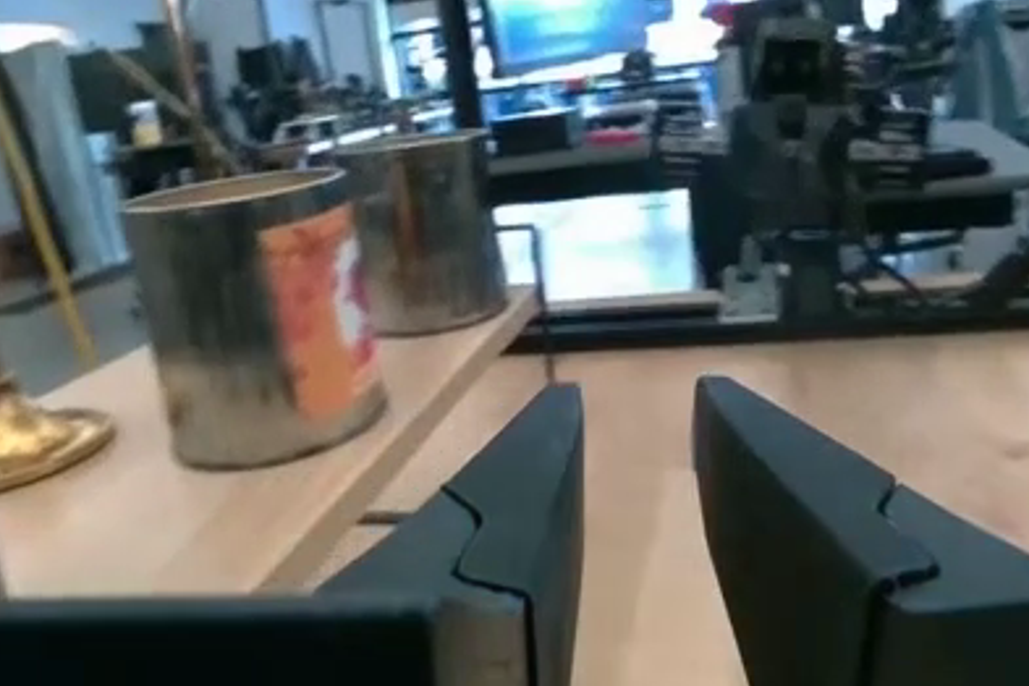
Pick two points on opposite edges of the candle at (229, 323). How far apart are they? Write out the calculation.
Actual size: about 6.6 cm
Endpoints: (151, 337), (358, 302)
Size in pixels = sqrt((358 - 151)^2 + (337 - 302)^2) = 210 px
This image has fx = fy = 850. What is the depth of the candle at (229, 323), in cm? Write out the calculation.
Distance from the camera = focal length * actual size / size in pixels = 850 * 6.6 / 210 = 26.7 cm
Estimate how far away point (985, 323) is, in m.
0.718
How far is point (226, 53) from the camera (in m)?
4.829
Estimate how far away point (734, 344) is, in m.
0.766
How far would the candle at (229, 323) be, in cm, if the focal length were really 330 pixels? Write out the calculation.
Distance from the camera = focal length * actual size / size in pixels = 330 * 6.6 / 210 = 10.4 cm
